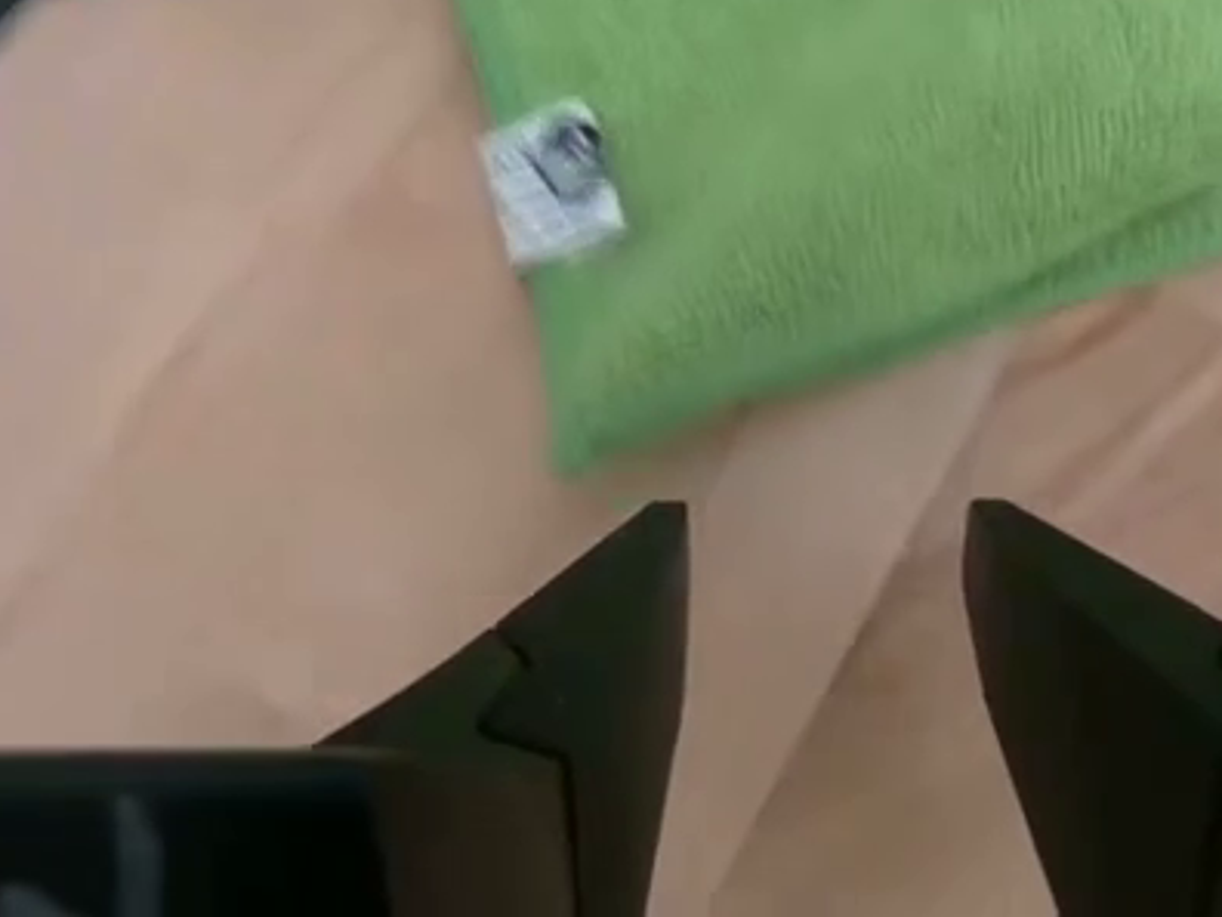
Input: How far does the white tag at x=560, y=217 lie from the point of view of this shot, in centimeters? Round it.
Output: Roughly 14 centimeters.
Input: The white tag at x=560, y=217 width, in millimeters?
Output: Roughly 16 millimeters.
